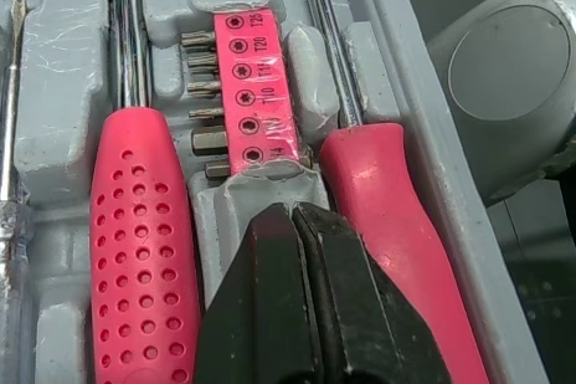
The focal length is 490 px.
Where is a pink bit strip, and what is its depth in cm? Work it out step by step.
Position in the image: (245, 83)
Endpoints: (222, 94), (288, 87)
Size in the image = √((288 − 222)² + (94 − 87)²) = 66 px
Real size ≈ 1.6 cm
Distance from the camera = focal length × real size ÷ size in the image = 490 × 1.6 ÷ 66 = 11.9 cm
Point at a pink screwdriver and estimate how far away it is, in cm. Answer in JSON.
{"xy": [397, 208], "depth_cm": 10.0}
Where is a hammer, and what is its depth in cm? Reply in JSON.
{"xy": [143, 282], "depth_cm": 9.6}
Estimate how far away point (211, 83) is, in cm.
11.9
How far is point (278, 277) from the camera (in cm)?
6.9
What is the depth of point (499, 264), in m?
0.096
